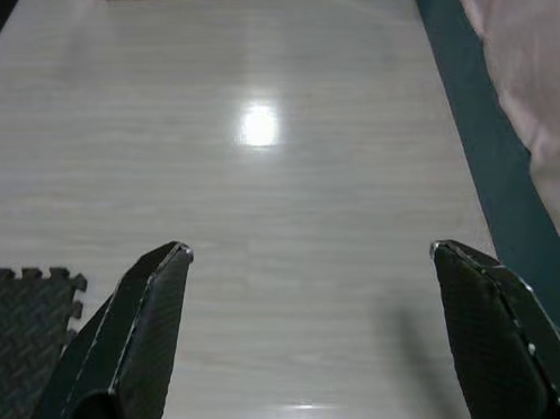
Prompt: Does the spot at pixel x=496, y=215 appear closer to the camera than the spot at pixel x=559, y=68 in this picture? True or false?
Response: false

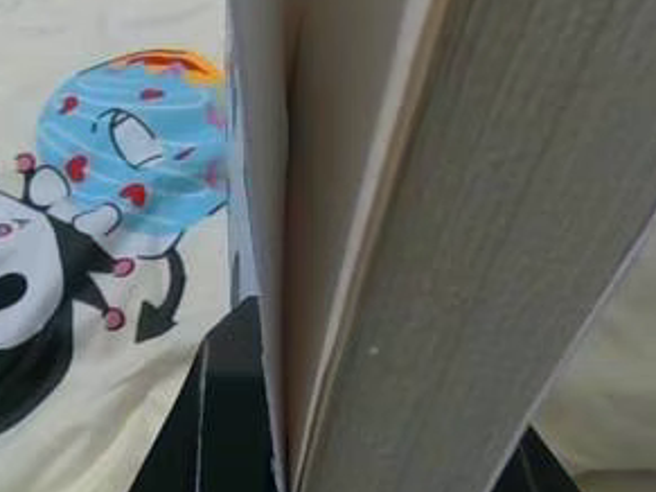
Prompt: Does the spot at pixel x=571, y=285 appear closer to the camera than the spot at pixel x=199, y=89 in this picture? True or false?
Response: true

